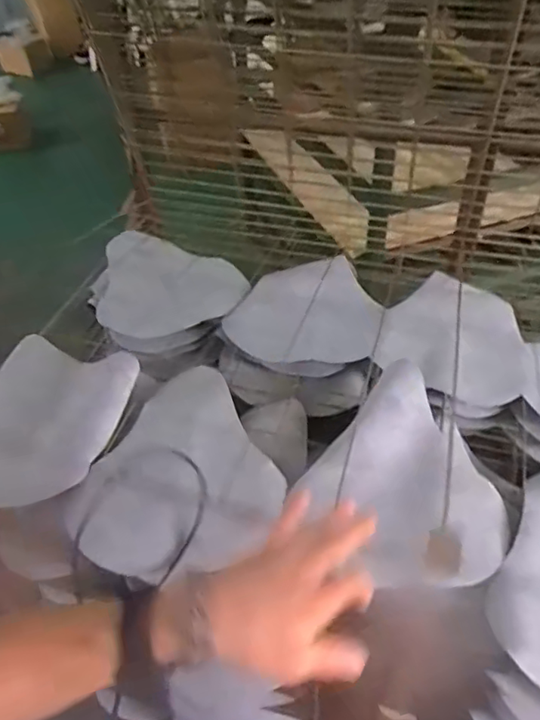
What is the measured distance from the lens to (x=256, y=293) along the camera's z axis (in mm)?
944

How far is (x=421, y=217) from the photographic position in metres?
1.05

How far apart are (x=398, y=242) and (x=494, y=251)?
169 millimetres

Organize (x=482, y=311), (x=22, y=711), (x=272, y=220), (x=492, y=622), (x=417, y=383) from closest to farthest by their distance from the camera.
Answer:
(x=22, y=711), (x=492, y=622), (x=417, y=383), (x=482, y=311), (x=272, y=220)

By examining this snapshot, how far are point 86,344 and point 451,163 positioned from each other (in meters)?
0.65

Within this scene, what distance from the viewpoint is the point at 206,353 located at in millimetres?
921

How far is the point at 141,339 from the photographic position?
915 millimetres

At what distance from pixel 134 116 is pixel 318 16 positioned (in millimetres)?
365

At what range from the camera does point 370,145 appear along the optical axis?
97.7 centimetres

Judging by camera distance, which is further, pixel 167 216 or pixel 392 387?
pixel 167 216

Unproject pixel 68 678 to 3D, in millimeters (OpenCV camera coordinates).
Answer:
(-136, 214, 388)

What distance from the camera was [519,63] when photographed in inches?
31.32

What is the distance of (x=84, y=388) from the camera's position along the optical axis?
76.3 cm

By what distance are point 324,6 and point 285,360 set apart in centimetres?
48.5

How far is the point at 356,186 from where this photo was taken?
41.04 inches

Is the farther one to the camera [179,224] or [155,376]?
[179,224]

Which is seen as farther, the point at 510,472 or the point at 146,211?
the point at 146,211

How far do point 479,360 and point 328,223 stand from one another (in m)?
0.45

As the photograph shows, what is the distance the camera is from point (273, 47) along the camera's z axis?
89.6cm

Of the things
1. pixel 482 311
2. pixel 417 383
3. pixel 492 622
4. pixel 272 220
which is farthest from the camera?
pixel 272 220

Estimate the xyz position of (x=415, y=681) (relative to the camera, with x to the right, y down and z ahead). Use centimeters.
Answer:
(18.6, 41.3, 73.3)

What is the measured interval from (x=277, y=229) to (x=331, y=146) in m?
0.20

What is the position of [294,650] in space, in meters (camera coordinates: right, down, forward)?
(0.018, 0.210, 0.416)
